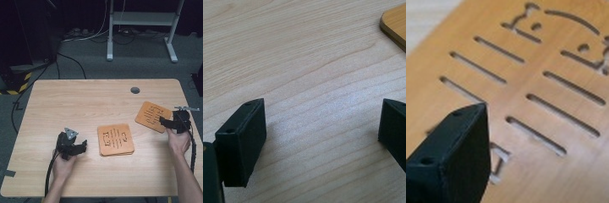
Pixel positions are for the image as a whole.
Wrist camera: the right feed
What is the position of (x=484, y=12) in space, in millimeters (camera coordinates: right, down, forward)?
(-13, -52, 202)

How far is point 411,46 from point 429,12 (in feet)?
0.087

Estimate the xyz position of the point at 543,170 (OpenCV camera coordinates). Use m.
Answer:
(0.016, 0.030, 0.144)

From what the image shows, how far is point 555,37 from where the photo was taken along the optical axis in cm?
17.8

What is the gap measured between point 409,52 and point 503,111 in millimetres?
76

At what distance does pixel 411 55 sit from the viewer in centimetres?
20.1

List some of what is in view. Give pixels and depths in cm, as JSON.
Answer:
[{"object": "board", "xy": [544, 100], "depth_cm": 16.1}]

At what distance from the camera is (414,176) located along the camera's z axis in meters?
0.070

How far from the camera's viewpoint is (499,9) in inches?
7.89

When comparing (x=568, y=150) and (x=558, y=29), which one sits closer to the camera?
(x=568, y=150)

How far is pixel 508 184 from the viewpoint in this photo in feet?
0.479

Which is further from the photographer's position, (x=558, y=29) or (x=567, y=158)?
(x=558, y=29)

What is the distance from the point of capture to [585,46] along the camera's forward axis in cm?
17.0

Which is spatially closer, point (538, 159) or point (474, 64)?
point (538, 159)

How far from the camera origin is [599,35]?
0.171 metres

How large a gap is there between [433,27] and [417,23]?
0.013 m

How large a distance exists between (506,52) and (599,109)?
0.202ft

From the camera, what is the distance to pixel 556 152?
0.146 m
